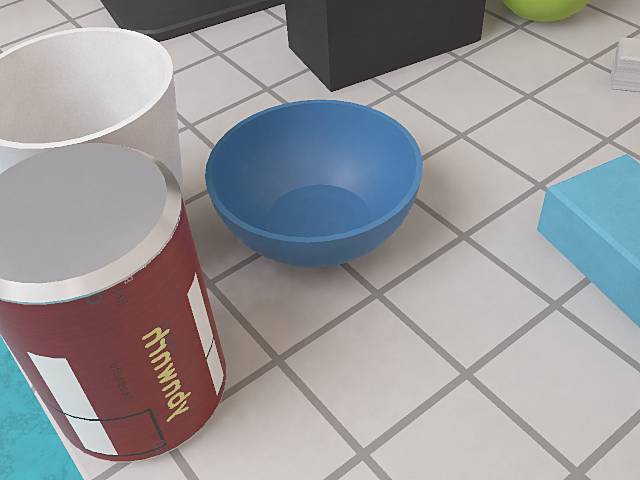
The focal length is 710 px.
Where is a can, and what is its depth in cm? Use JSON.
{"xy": [108, 300], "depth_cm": 21.8}
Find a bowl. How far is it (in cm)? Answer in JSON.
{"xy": [314, 181], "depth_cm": 39.2}
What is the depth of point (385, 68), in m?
0.47
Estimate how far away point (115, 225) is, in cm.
22.7
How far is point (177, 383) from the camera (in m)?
0.26
